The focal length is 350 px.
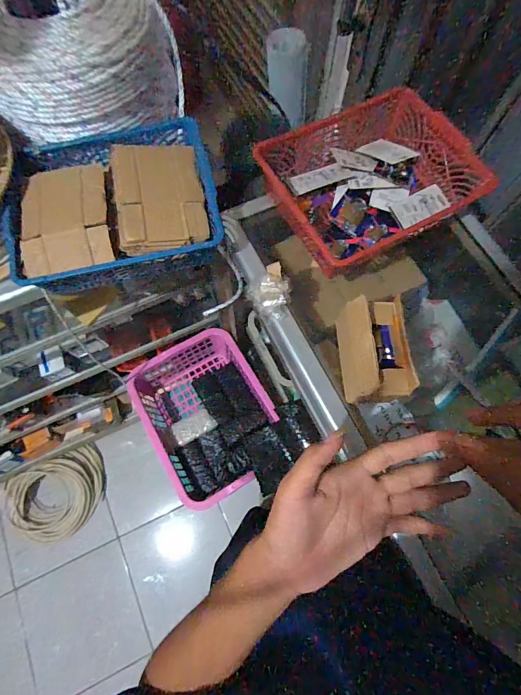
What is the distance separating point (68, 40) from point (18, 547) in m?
1.484

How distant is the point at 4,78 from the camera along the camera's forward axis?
0.443 meters

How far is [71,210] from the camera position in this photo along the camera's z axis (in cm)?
48.3

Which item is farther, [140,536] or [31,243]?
[140,536]

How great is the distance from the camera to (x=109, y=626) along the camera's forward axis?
1.243 m

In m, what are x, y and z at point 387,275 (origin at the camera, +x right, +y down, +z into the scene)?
(0.225, -0.127, 0.617)

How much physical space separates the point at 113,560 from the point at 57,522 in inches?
9.98

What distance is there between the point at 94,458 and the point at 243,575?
4.157 ft

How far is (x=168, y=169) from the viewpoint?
52.5 centimetres

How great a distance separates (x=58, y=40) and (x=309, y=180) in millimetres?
370

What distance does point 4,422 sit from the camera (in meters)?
1.010

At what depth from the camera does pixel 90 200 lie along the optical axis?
19.19 inches

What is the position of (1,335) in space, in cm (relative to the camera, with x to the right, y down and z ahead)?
(-66.0, -3.0, 87.6)

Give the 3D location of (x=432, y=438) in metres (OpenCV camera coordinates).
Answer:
(0.131, 0.070, 0.264)

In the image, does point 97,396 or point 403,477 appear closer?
point 403,477

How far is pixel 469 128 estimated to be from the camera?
50.4 cm

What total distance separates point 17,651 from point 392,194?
1.770 m

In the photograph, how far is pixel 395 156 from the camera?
556mm

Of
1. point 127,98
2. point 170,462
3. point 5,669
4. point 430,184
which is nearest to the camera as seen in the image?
point 127,98

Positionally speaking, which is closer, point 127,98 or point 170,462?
point 127,98

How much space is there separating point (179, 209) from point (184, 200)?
1.9 cm

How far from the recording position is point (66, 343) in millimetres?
868

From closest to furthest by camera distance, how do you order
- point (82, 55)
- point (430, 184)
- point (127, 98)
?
point (82, 55) → point (127, 98) → point (430, 184)
